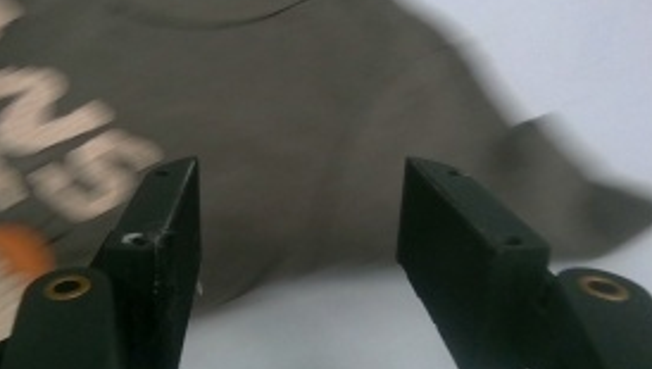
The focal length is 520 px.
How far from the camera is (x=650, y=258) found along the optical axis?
17.7 cm

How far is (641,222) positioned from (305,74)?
4.96 inches

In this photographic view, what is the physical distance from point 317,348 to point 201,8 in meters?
0.159

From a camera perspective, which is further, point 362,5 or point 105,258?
point 362,5

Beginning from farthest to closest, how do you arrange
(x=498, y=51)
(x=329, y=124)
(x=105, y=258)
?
1. (x=498, y=51)
2. (x=329, y=124)
3. (x=105, y=258)

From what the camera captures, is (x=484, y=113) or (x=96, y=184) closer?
(x=96, y=184)

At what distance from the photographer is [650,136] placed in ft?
0.674

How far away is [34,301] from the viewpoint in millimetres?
62

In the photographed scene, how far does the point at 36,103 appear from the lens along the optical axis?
7.46 inches

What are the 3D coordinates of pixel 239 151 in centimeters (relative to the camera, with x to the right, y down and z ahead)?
(-3.2, -1.2, 18.6)

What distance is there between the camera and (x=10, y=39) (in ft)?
0.684

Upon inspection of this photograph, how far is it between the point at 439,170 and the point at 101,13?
19.0 cm

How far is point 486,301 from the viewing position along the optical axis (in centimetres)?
7.6

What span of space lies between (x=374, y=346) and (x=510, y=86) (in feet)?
0.395

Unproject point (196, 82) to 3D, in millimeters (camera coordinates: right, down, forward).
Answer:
(-53, -41, 203)

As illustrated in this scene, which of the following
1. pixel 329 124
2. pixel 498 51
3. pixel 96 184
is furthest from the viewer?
pixel 498 51

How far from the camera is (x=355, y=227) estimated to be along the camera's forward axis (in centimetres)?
17.3

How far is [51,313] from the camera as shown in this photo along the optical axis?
0.060m

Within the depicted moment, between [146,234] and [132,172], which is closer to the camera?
[146,234]

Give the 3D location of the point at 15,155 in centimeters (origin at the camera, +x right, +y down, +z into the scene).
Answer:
(-11.3, -1.0, 17.4)

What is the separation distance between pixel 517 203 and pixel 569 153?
0.033 metres

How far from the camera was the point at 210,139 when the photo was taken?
188 mm

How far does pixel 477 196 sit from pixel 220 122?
0.124m
